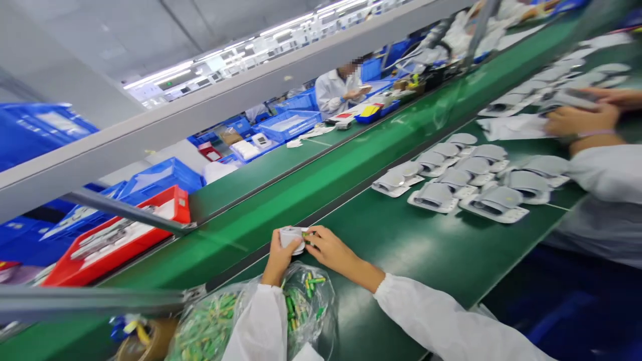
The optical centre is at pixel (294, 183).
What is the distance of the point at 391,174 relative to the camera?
484mm

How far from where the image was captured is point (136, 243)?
2.156 ft

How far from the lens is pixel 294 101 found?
2.520 metres

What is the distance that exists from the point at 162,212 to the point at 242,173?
1.816 ft

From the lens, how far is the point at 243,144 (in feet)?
5.290

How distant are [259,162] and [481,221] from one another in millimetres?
1021

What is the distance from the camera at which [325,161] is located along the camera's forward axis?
2.551ft

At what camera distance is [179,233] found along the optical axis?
0.697m

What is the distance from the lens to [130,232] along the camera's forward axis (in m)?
0.873

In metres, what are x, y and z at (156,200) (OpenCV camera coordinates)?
(-0.908, 0.150, 1.036)

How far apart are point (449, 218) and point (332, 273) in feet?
1.195

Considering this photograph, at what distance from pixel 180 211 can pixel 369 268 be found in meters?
0.857

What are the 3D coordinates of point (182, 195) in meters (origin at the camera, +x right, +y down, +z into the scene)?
(-0.671, 0.102, 0.947)

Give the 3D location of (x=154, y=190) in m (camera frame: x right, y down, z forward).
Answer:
(-0.969, 0.068, 1.095)

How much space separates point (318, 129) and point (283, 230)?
950 millimetres

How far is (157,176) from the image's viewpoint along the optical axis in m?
1.459

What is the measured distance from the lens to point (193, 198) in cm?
92.4

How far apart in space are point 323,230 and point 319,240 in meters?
0.036
